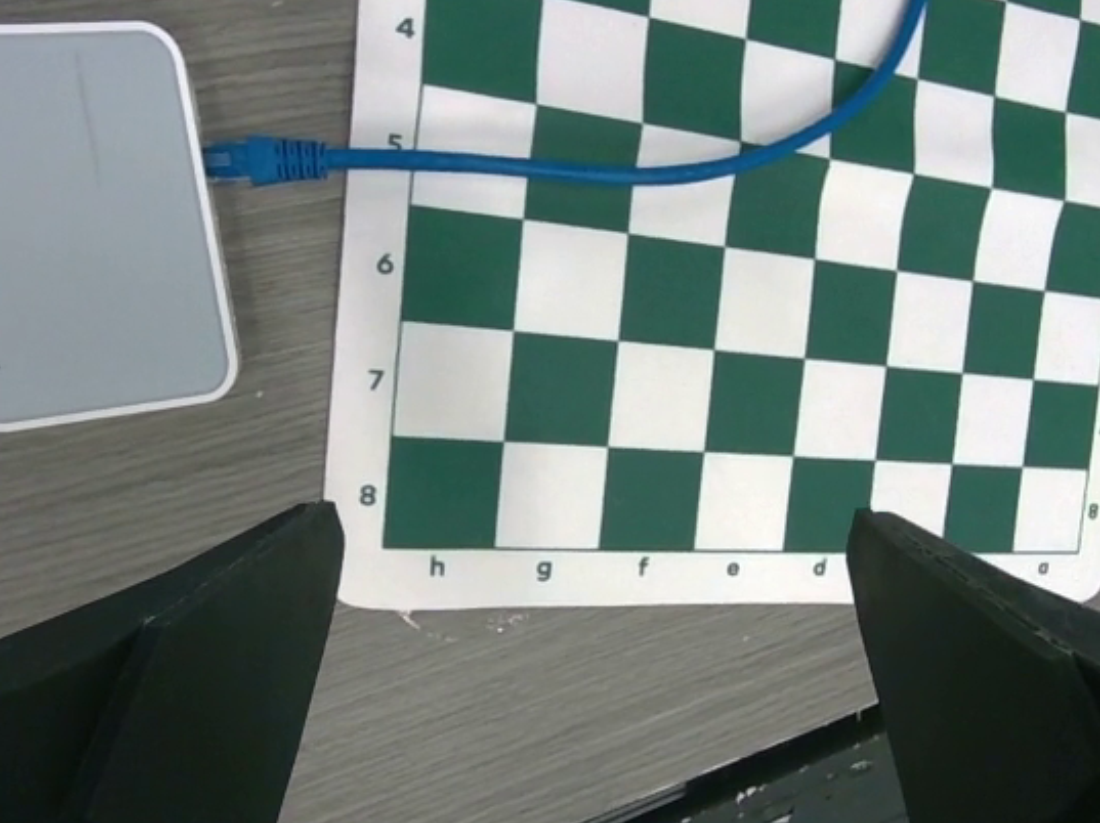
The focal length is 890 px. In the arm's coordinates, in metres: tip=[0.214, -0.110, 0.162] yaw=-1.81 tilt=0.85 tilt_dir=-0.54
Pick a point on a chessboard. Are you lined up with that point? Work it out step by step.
Chessboard: at (664, 369)
Spot straight below the gripper: (448, 440)
Gap right in the picture ≈ 0.077 m
Gap up in the picture ≈ 0.023 m
Picture right, in the arm's axes = (cos(yaw), sin(yaw)) = (cos(-1.81), sin(-1.81)) = (-0.237, -0.972)
Picture up, in the arm's axes = (-sin(yaw), cos(yaw)) = (0.972, -0.237)
Move = gap right × picture right + gap up × picture up = 0.077 × (-0.237, -0.972) + 0.023 × (0.972, -0.237) = (0.004, -0.080) m
New position = tip + move = (0.214, -0.110) + (0.004, -0.080) = (0.218, -0.190) m
Distance to move = √(0.004² + (-0.080)²) = 0.080 m
Lined up (within 0.02 m)? 0.080 ≥ 0.02, so no
